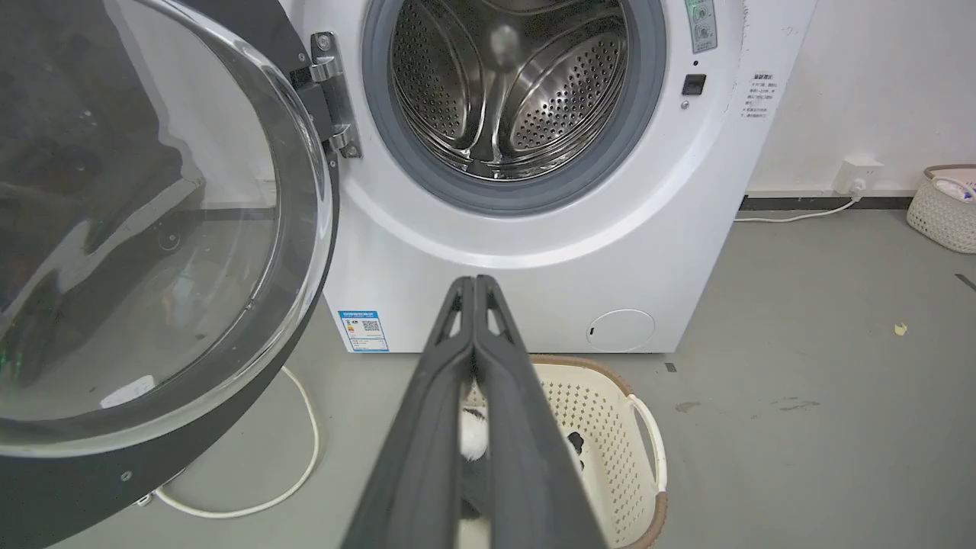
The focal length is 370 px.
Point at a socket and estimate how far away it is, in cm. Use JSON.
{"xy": [858, 174], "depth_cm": 95.0}
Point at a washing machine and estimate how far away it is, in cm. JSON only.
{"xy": [323, 113], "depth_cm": 40.5}
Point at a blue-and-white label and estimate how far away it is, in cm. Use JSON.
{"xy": [361, 321], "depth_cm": 64.3}
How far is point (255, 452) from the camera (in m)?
0.588
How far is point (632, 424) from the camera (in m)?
0.456
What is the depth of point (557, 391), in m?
0.543
